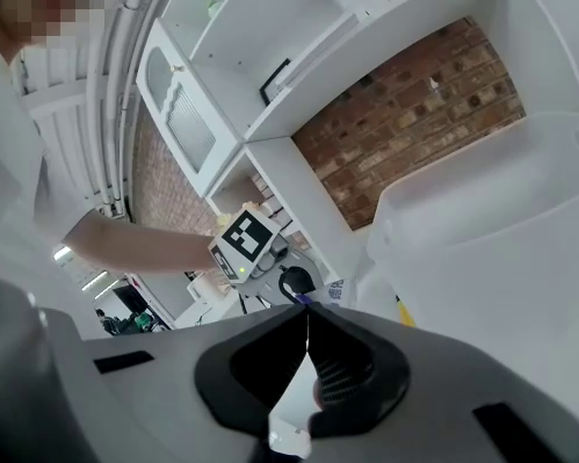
Q1. Am I right that the brick wall seen at <412, 115> is closer to the camera than the point at <412, 174>, or not? Yes or no?
A1. No

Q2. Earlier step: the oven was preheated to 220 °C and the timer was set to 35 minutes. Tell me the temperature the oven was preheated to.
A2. The oven was preheated to 220 °C.

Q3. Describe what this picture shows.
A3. A tilted wide-angle view from a gripper shows white shelves and a cabinet by brickwork, a large white container, and a person's arm reaching toward a device with printed markers.

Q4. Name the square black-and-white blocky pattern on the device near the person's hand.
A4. A printed fiducial marker

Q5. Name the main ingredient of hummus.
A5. Chickpeas

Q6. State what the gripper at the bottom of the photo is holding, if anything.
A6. The gripper doesn't appear to be holding anything.

